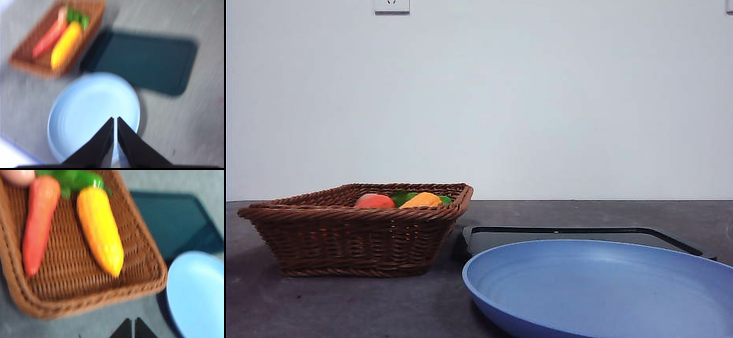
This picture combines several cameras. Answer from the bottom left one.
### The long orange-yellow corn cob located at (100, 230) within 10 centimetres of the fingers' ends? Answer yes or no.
No

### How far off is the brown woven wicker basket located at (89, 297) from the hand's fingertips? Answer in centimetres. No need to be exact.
Close to 16 centimetres.

